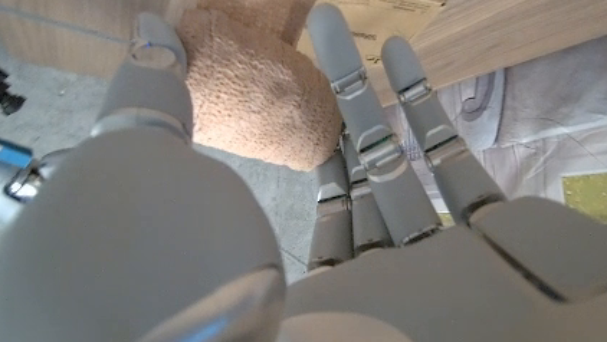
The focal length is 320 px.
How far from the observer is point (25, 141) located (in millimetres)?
671

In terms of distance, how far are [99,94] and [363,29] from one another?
646 mm

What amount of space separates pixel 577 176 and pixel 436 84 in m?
0.29

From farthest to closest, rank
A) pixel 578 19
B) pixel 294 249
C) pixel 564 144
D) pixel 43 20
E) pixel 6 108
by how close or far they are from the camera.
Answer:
pixel 294 249 → pixel 43 20 → pixel 564 144 → pixel 578 19 → pixel 6 108

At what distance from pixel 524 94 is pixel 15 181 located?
67.8 cm

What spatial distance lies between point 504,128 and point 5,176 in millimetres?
668

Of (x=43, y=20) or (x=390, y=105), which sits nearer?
(x=43, y=20)

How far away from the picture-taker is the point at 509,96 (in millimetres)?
556

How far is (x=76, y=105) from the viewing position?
0.72m

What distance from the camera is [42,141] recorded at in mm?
685

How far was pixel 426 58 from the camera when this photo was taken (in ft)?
1.76

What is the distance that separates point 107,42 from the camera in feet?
1.84

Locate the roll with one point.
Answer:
(256, 92)

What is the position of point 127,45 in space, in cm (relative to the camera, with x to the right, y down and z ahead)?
(-29.3, -19.5, 56.7)

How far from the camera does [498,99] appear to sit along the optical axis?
1.890 feet

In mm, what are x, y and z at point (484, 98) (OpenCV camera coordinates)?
(357, -132, 601)

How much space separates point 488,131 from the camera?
589 mm

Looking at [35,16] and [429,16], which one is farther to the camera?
[35,16]
